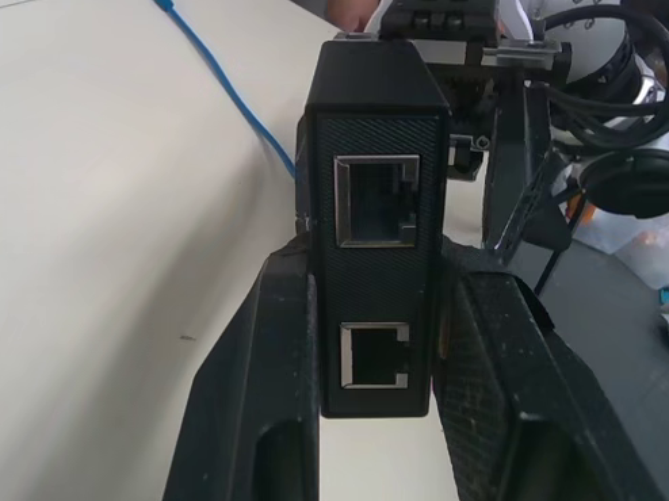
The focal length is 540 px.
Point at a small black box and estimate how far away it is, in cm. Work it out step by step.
Position in the image: (375, 207)
Opposite edges: (310, 228), (440, 228)
Apparent size = 440 - 310 = 130 px
Actual size ≈ 2.0 cm
Distance from the camera = focal length * actual size / apparent size = 540 * 2.0 / 130 = 8.3 cm
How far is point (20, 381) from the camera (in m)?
0.181
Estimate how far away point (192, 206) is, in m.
0.286
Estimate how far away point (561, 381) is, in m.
0.061
